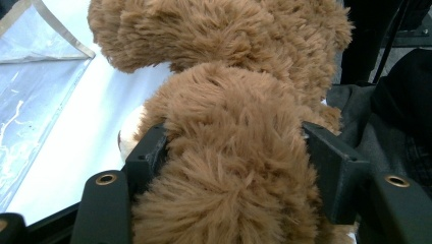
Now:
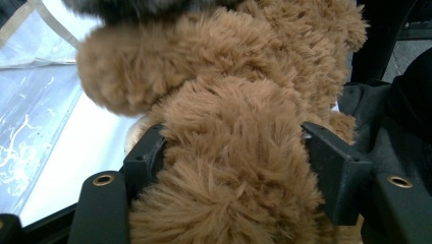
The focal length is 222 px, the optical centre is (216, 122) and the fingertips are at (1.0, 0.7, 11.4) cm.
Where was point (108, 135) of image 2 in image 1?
[101, 129]
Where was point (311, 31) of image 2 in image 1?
[305, 24]
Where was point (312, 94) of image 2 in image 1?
[305, 83]
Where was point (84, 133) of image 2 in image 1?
[76, 127]
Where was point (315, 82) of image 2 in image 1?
[308, 73]
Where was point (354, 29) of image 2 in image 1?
[340, 30]
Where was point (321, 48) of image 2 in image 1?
[314, 41]
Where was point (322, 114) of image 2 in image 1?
[313, 104]
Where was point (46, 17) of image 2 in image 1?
[41, 10]
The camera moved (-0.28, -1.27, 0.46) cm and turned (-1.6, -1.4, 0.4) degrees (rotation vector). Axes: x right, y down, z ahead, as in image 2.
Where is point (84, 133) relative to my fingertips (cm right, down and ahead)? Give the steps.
In image 1: (76, 127)
Lens distortion: small
Without the rotation = (76, 127) rotated by (1.6, 1.4, -0.4) degrees = (84, 122)
Parallax in y = 122 - 133 = -11 px
Pixels from centre = 122 - 122 = 0 px
Depth = (focal length * move down - pixels from centre * move ahead) / parallax = (222 * (-1.27) - 0 * 0.46) / (-11) = (-281.94 - 0) / (-11) = -281.94 / (-11) = 25.6 cm
Right of the camera ≈ -15.4 cm
Down from the camera ≈ 1.3 cm
Offset = (right, down, depth) - fingertips = (-15.4, 1.3, 25.6) - (1.0, 0.7, 11.4) = (-16.4, 0.6, 14.2) cm
If I closed now, would that point be between the fingertips? no
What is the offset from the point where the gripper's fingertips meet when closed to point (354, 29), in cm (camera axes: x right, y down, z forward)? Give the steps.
In image 1: (340, 30)
Lens distortion: small
Without the rotation = (340, 30) rotated by (1.6, 1.4, -0.4) degrees = (348, 20)
Parallax in y = 20 - 29 = -9 px, too small to triangulate
Depth ≈ 15.1 cm
Right of the camera = (x - centre x) * depth / focal length = (354 - 216) * 15.1 / 222 = 9.4 cm
Down from the camera = (y - centre y) * depth / focal length = (29 - 122) * 15.1 / 222 = -6.3 cm
Offset = (right, down, depth) - fingertips = (9.4, -6.3, 15.1) - (1.0, 0.7, 11.4) = (8.4, -7.0, 3.7) cm
If I closed now, would that point be between the fingertips? no
